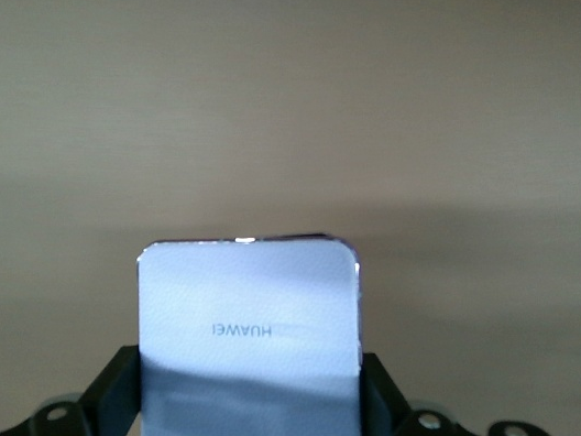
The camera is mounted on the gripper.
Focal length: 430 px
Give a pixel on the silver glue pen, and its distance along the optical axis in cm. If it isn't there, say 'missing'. missing
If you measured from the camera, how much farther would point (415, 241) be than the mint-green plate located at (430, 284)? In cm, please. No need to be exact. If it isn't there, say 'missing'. missing
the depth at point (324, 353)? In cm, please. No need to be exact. Approximately 13 cm
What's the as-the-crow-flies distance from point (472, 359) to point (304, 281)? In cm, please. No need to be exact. Approximately 14 cm
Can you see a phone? Yes
